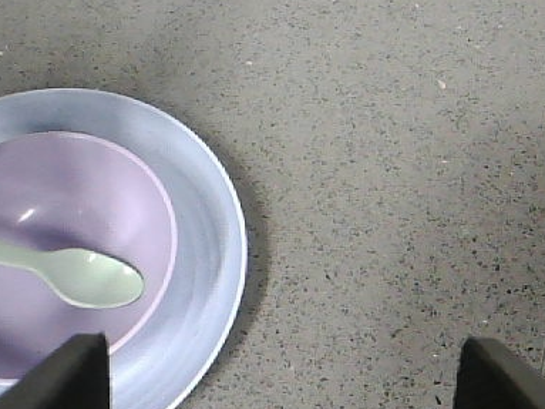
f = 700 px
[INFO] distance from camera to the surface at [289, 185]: 43cm
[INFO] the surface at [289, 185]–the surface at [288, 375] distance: 12cm
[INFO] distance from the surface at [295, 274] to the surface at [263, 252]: 2cm
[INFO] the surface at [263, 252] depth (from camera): 41cm
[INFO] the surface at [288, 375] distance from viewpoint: 37cm
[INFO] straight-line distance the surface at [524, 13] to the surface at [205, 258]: 29cm
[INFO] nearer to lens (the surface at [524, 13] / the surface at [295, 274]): The surface at [295, 274]
